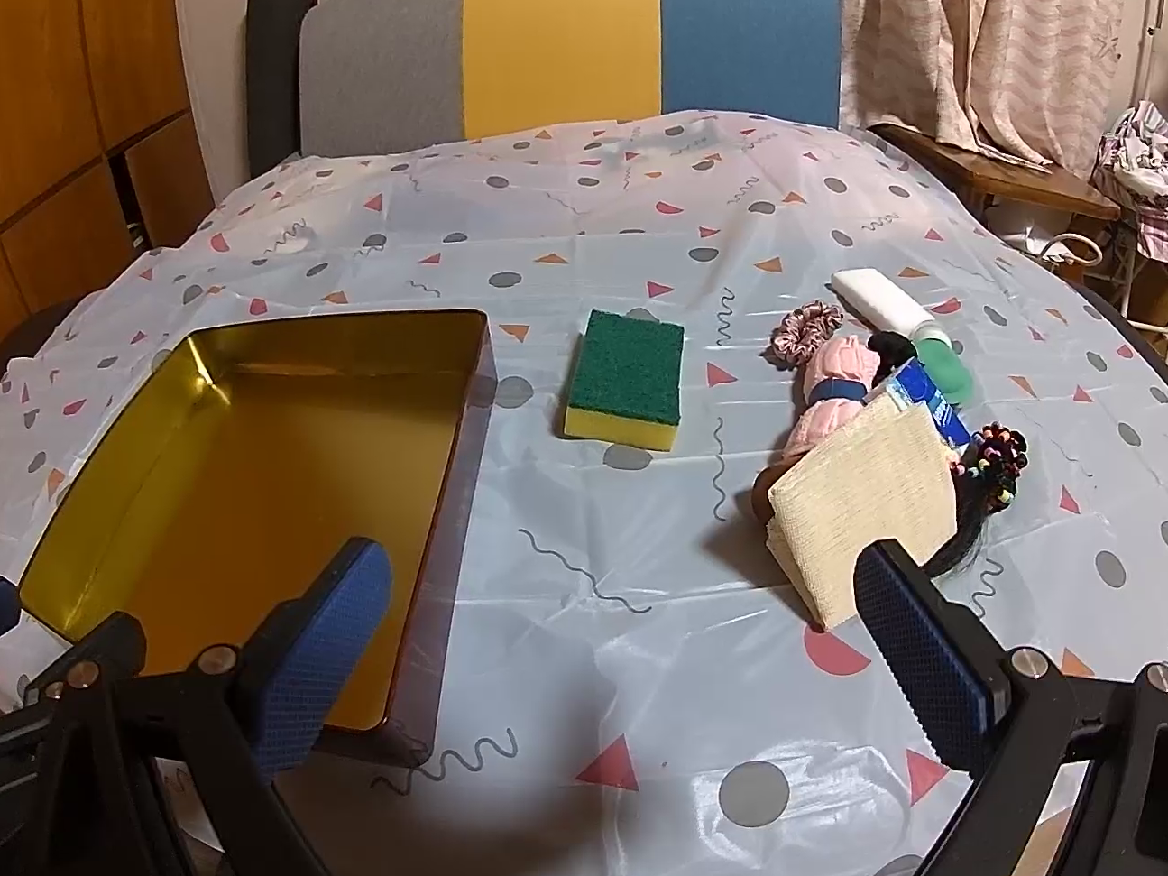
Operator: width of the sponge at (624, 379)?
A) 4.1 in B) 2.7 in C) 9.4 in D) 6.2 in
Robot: B
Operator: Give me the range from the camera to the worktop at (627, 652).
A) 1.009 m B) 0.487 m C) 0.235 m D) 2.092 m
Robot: C
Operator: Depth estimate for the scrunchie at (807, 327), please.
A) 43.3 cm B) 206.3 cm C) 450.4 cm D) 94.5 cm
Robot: A
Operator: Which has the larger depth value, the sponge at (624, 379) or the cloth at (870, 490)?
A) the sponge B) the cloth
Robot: A
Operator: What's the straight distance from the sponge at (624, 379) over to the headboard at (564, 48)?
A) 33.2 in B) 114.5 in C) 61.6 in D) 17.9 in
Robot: A
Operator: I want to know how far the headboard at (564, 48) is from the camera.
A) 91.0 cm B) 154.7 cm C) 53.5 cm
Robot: A
